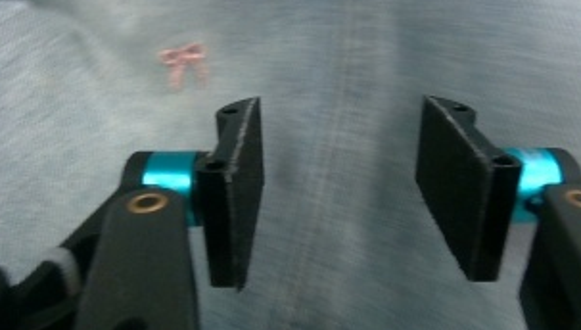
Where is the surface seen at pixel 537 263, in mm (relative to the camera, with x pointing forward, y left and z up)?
(75, -45, -18)

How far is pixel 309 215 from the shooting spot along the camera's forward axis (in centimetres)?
14.5

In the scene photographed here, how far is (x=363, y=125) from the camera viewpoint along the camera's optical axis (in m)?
0.156

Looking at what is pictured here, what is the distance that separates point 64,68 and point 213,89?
6.9 centimetres

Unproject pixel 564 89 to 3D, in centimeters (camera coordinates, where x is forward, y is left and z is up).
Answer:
(15.1, -10.3, 2.8)

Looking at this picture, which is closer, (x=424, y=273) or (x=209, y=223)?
(x=209, y=223)

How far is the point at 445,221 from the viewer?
0.097 metres

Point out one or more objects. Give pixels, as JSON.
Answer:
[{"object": "denim", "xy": [344, 70]}]

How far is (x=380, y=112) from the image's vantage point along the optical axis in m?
0.158

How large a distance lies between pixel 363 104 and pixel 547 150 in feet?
0.266

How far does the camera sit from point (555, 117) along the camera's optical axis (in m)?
0.147

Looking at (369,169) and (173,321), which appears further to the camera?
(369,169)

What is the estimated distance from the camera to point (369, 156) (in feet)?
0.492

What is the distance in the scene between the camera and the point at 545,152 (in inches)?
3.35

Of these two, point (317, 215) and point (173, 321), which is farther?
point (317, 215)

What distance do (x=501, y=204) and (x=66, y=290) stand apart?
0.081m

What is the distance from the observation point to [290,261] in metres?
0.140

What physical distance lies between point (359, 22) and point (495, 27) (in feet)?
0.184
